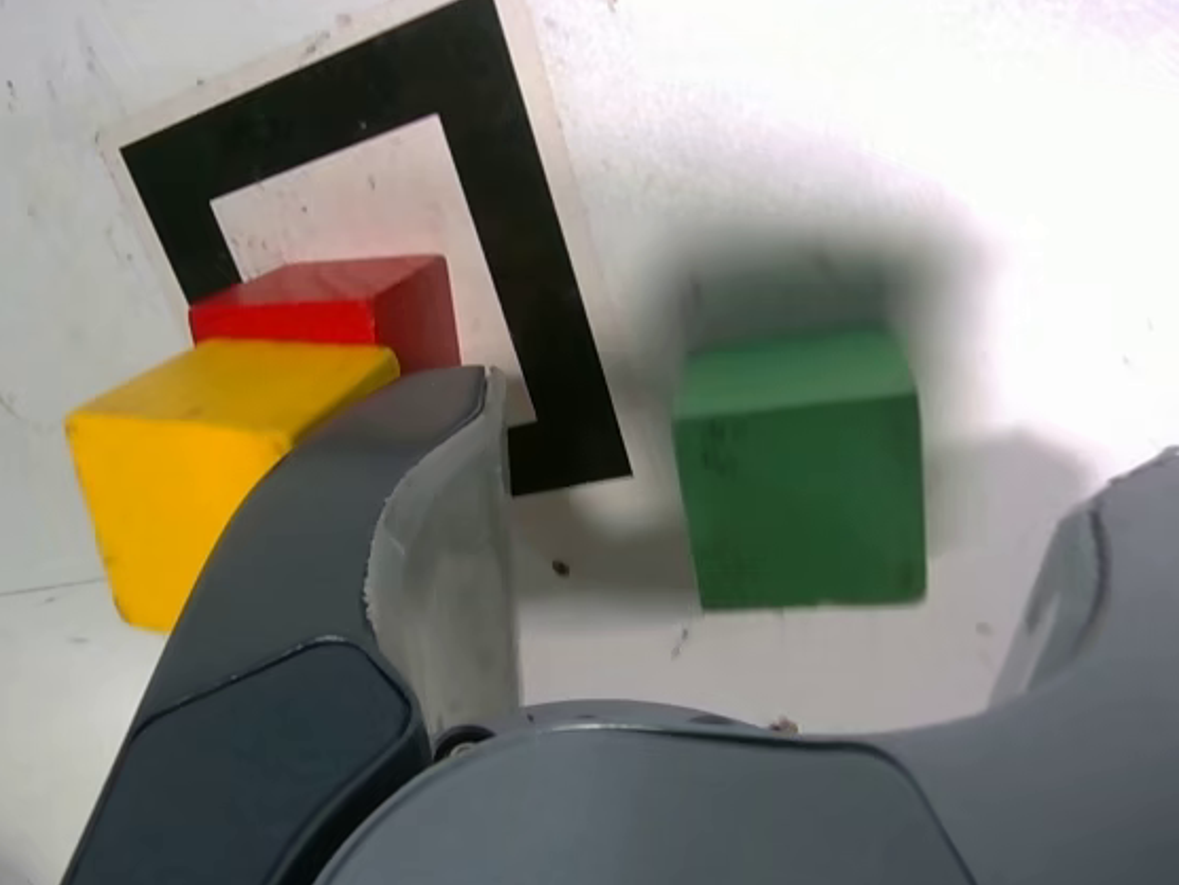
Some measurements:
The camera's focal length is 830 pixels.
[request] Give me the width of the green cube seen at (801, 462), please. No need to be exact.
[reply] roughly 4 centimeters
[request] What's the range from the camera to the yellow cube seen at (208, 454)? No need to be exact.
[reply] roughly 12 centimeters
[request] If I'm looking through this camera, how far away is the red cube seen at (341, 310)? No need to be exact.
[reply] roughly 15 centimeters
[request] Estimate the camera's range to the green cube seen at (801, 462). No need to be exact.
[reply] roughly 14 centimeters
